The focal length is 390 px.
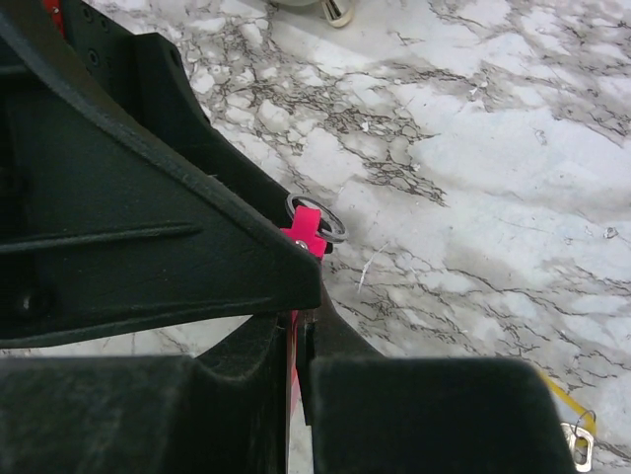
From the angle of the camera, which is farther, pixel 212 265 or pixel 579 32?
pixel 579 32

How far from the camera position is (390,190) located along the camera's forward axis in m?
0.29

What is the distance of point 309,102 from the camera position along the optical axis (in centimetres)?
33.5

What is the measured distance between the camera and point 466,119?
0.29 meters

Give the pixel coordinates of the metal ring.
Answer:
[338,236]

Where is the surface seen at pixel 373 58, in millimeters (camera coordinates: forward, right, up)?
(330, 48, 154)

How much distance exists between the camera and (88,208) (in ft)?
0.32

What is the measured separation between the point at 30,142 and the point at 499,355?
0.26 meters

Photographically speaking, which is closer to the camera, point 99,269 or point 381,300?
point 99,269

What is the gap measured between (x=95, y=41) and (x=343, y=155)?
20.0 cm

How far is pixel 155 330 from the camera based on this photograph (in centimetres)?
31.2

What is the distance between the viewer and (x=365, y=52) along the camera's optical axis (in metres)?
0.33

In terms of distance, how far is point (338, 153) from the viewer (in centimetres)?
31.3

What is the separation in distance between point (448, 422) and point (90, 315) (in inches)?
3.87

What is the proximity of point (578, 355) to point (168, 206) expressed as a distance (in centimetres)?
24.7

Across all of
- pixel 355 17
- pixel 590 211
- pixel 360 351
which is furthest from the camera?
pixel 355 17

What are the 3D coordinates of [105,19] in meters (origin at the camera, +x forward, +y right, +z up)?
(0.145, -0.080, 0.083)

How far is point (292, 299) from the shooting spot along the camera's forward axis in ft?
0.34
